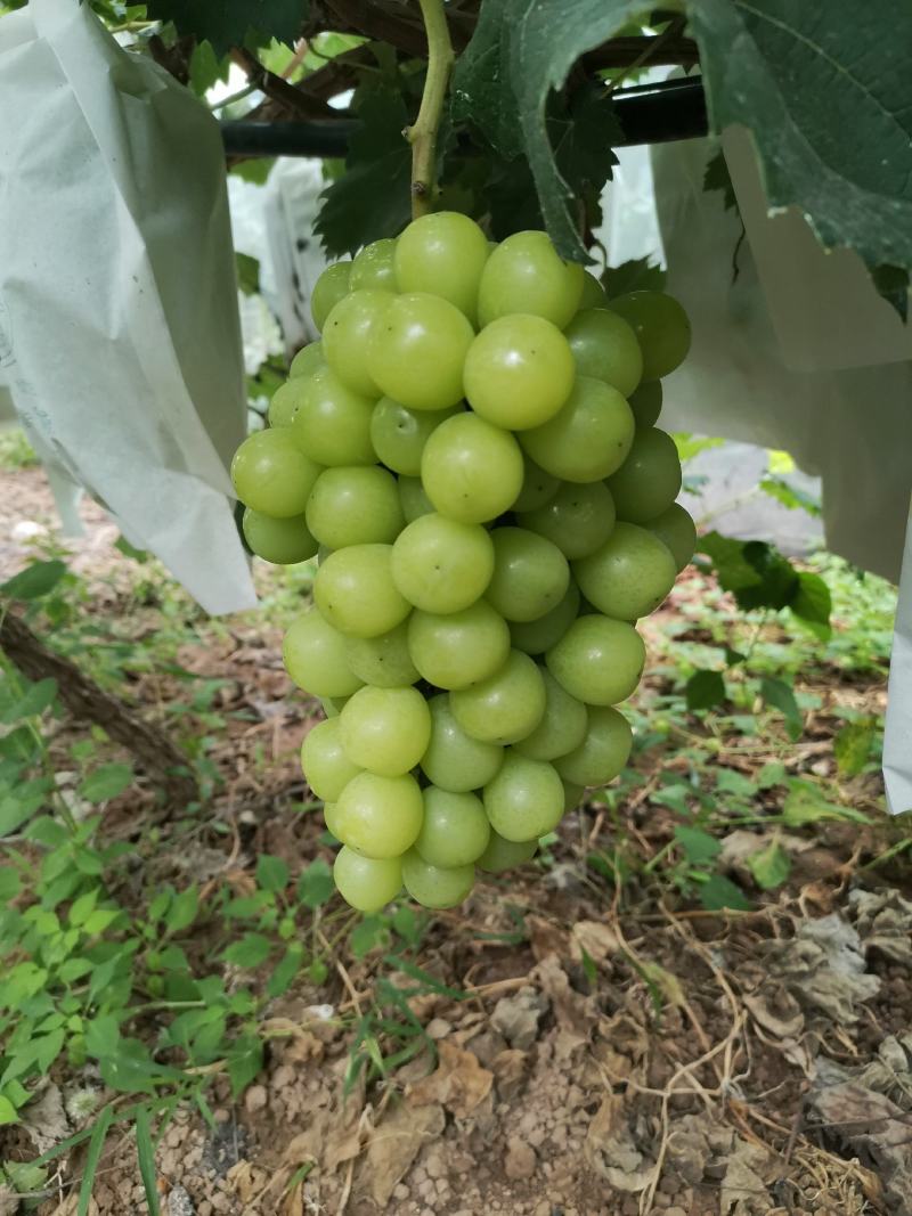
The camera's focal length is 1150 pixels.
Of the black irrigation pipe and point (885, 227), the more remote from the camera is the black irrigation pipe.
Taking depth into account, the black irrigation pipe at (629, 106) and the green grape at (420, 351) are 16 centimetres apart.
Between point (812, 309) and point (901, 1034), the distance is 32 centimetres.
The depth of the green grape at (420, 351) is 26 centimetres.
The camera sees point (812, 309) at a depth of 37 centimetres.
